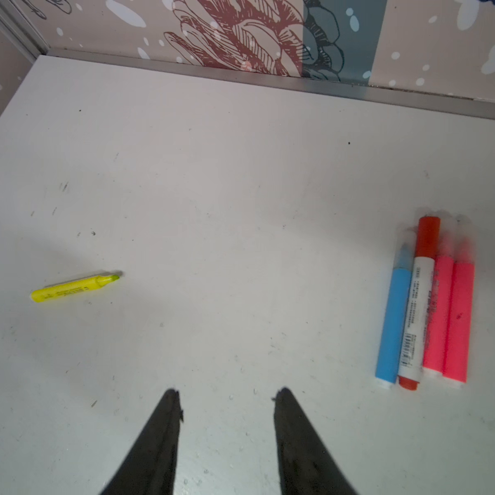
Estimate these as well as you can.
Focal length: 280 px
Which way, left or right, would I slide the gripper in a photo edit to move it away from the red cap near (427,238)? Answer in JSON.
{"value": "left"}
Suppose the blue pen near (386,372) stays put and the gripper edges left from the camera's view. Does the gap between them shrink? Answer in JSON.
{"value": "no"}
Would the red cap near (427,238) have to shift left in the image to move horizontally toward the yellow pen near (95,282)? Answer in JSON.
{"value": "yes"}
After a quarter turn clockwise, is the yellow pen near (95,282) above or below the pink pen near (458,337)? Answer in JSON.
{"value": "above"}
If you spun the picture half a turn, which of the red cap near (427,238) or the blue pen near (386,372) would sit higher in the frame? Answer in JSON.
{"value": "the blue pen"}
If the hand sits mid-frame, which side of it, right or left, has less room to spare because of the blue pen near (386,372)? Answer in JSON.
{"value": "right"}
